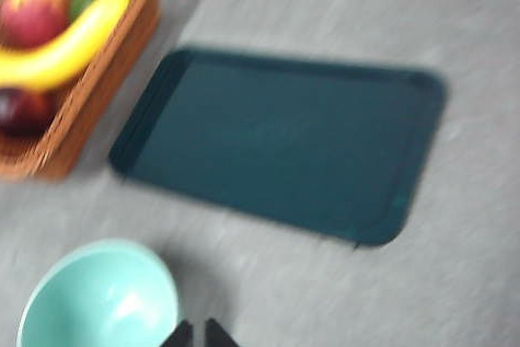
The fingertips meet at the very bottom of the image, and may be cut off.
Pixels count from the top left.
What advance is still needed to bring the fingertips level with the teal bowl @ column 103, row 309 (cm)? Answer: About 23.1 centimetres.
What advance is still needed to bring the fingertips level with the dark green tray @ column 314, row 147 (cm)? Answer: About 29.4 centimetres.
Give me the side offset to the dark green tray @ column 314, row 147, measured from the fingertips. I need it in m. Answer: Right 0.097 metres.
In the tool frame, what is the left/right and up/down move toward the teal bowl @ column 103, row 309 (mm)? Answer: Left 73 millimetres; down 135 millimetres.
